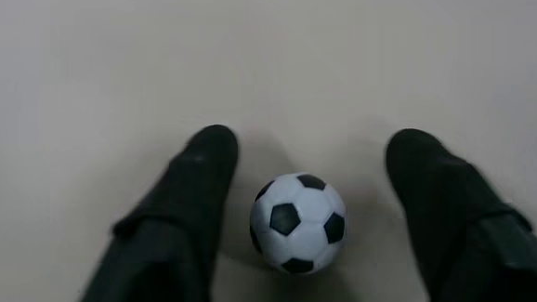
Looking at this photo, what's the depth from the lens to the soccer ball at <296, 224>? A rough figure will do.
About 8 centimeters.

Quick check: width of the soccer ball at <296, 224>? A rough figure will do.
About 2 centimeters.

